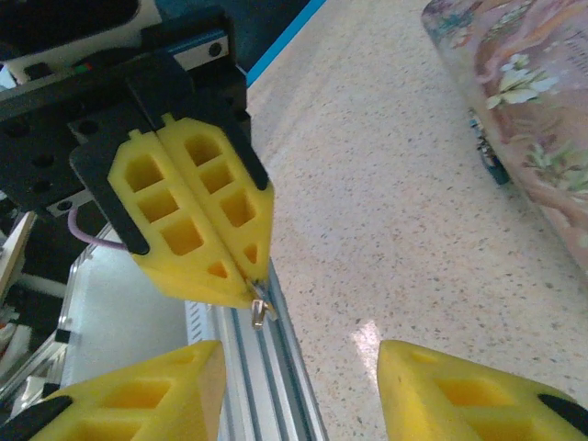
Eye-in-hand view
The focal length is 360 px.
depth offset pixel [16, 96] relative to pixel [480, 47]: -11 cm
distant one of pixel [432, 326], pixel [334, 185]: pixel [334, 185]
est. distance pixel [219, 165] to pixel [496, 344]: 21 cm
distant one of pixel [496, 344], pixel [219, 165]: pixel [496, 344]
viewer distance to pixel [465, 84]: 22 cm
